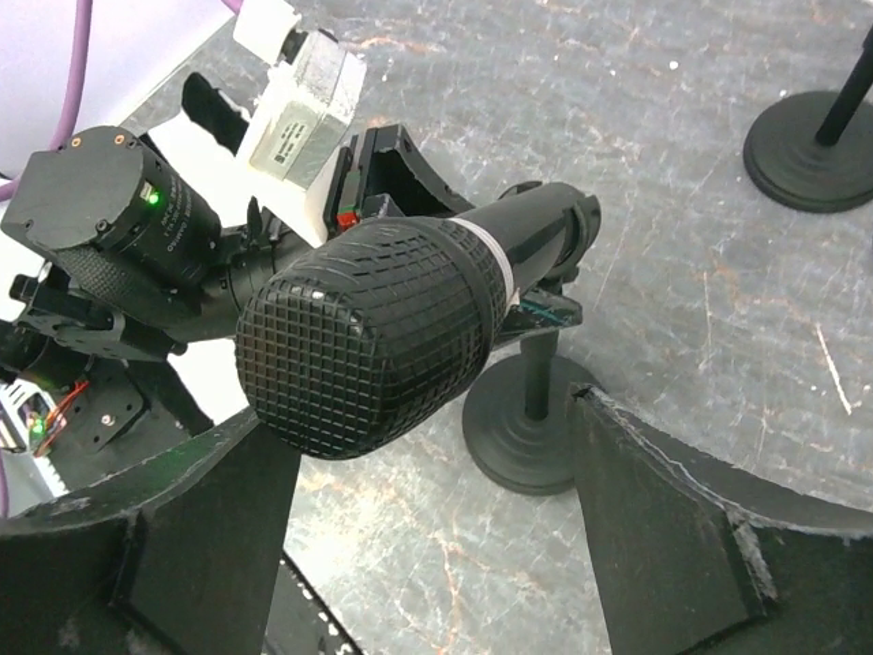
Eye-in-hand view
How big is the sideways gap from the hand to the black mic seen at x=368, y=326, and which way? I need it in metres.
Left by 0.010 meters.
